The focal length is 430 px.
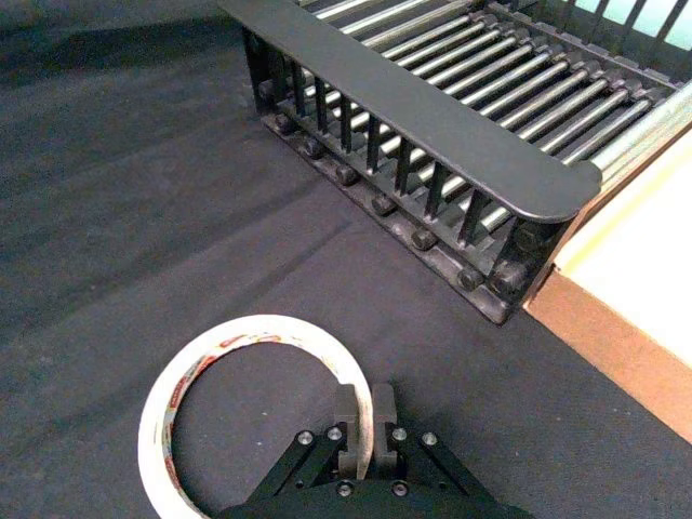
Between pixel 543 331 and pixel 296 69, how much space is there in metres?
0.198

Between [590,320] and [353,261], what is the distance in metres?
0.116

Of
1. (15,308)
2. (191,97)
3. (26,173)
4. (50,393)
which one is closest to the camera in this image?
(50,393)

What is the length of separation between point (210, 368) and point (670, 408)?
198 mm

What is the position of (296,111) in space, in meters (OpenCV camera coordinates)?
(-0.033, -0.098, 0.270)

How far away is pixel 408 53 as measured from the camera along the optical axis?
0.337 meters

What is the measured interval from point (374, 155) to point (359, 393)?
12.4cm

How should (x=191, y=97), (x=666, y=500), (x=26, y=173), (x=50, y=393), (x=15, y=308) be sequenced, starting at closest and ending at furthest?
(x=666, y=500) < (x=50, y=393) < (x=15, y=308) < (x=26, y=173) < (x=191, y=97)

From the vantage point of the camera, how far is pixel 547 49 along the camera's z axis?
0.330m

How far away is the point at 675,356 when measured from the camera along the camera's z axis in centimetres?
16.2

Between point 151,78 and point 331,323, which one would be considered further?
point 151,78

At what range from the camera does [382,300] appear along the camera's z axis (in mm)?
215

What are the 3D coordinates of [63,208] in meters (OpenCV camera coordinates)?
(-0.174, -0.035, 0.257)

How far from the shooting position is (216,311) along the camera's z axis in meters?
0.213

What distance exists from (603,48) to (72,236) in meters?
0.389

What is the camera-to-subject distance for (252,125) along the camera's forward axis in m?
0.299

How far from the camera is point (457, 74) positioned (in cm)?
31.9

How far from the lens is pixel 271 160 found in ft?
0.910

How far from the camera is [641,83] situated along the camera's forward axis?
0.302 m

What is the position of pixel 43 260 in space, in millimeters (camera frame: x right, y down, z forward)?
(-169, -3, 234)

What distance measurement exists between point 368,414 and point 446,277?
81 mm

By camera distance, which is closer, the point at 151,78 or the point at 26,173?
the point at 26,173

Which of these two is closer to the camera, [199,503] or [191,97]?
[199,503]
